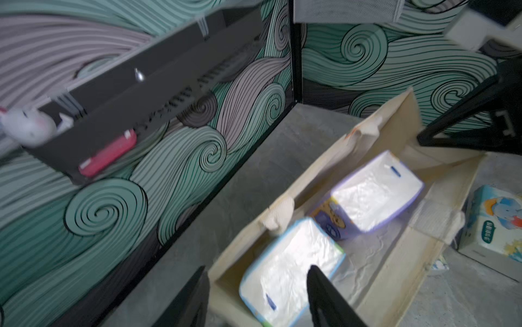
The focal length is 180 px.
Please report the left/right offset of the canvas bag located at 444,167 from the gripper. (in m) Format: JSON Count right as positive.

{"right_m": 0.226}

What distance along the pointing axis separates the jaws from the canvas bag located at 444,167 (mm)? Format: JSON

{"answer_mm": 133}

